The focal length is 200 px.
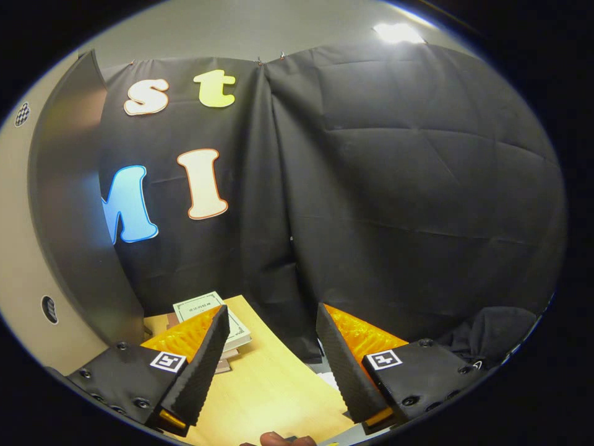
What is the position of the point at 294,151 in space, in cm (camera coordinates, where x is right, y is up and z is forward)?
(-0.4, 31.0, 71.4)

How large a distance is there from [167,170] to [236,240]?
430 millimetres

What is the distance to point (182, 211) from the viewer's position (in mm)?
639

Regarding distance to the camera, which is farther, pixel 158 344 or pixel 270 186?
pixel 270 186

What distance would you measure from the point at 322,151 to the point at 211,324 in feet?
2.251

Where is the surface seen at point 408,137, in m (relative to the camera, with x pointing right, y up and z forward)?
(0.358, 0.299, 0.499)

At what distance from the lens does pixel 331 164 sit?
25.87 inches

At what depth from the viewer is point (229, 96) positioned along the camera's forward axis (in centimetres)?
69.3

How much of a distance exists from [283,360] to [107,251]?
588 millimetres

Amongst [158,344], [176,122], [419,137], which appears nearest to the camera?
[158,344]

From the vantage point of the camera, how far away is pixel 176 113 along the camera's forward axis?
1.838 feet

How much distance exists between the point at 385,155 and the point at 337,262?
1.491ft

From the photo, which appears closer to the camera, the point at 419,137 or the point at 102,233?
the point at 102,233

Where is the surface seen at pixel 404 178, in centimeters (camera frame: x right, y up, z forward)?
(33.8, 15.6, 53.6)

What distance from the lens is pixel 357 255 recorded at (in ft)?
2.178

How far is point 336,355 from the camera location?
0.089 meters

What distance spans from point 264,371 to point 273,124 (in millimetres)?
1004

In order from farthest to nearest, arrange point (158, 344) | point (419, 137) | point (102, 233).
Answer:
point (419, 137)
point (102, 233)
point (158, 344)

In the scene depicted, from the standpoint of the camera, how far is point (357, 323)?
110mm

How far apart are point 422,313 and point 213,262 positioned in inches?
34.11

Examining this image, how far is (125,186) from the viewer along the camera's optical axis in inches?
18.51

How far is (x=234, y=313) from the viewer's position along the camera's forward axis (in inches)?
25.14

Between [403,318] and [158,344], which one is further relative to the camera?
[403,318]
